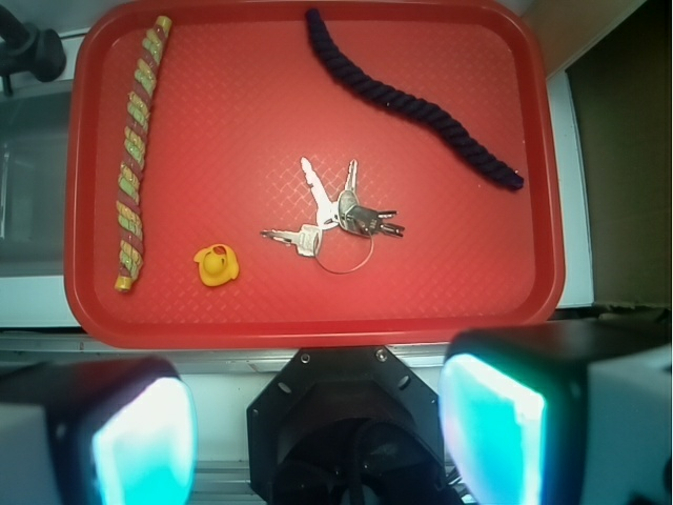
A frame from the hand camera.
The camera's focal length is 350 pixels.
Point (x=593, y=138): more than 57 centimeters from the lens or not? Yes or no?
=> no
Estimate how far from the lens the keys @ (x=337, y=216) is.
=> 0.289 meters
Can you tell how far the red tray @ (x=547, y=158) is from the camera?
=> 0.285 meters
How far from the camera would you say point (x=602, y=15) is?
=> 0.227 meters
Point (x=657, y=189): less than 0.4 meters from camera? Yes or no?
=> yes
